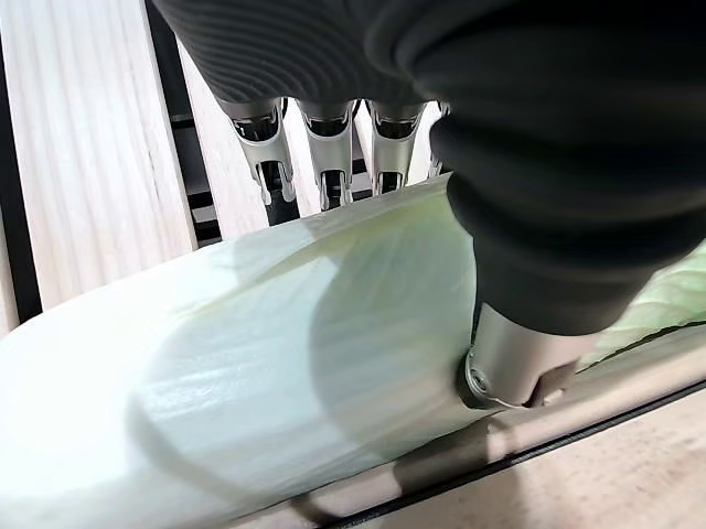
Q: Estimate, in the real 3D scene, the distance from point (32, 370) to point (469, 417).
A: Approx. 5.3 inches.
Q: How far does the camera sit from point (632, 504)?
A: Approx. 4.3 inches.
Q: Camera-to-point (206, 153) range?
A: Approx. 6.3 inches.
Q: which is nearer, point (342, 194) or point (217, 269)
A: Point (217, 269).
